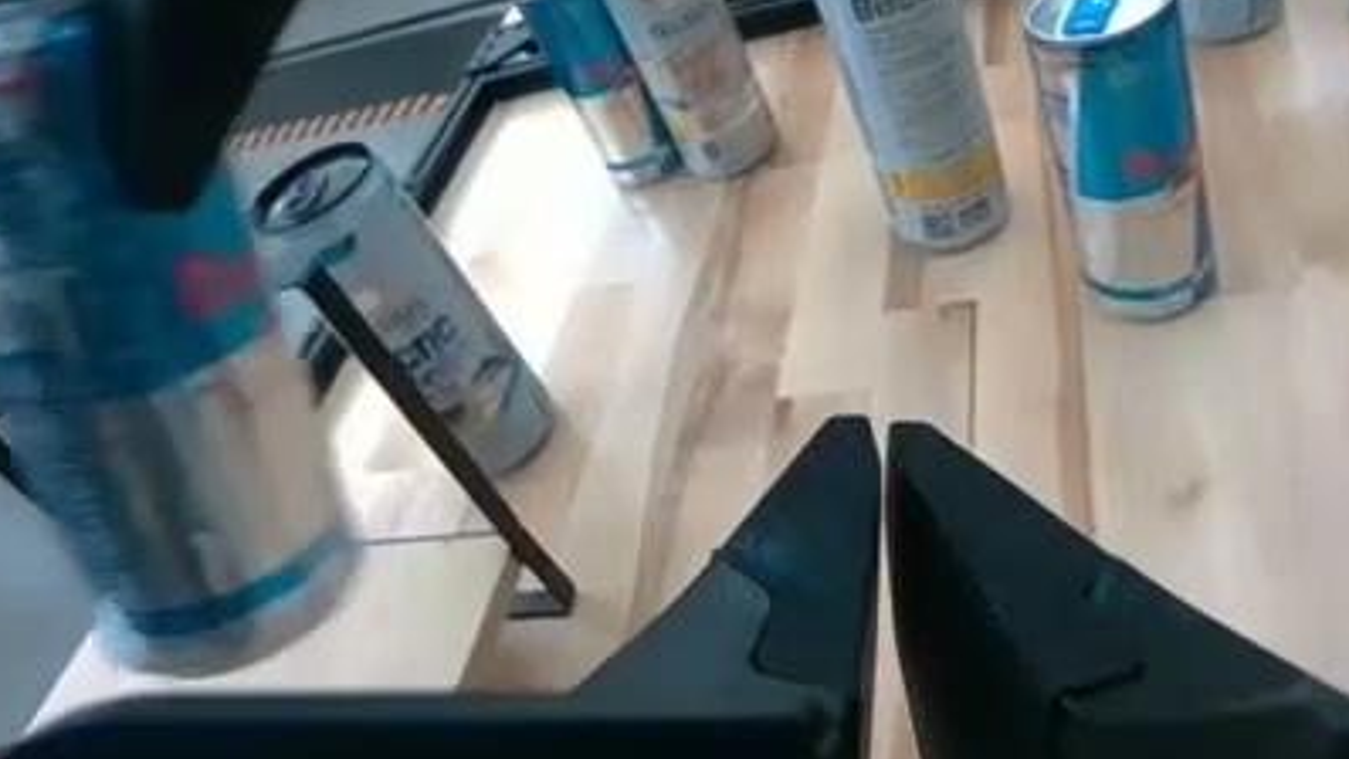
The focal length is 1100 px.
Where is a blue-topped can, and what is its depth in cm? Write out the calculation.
Location: (1103, 22)
Edges: (1056, 154), (1195, 126)
Apparent size = √((1195 - 1056)² + (154 - 126)²) = 142 px
Actual size ≈ 4.9 cm
Depth = focal length · actual size / apparent size = 1100 · 4.9 / 142 = 38.0 cm
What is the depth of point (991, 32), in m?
0.638
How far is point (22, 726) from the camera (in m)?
1.748
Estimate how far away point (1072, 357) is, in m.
0.439
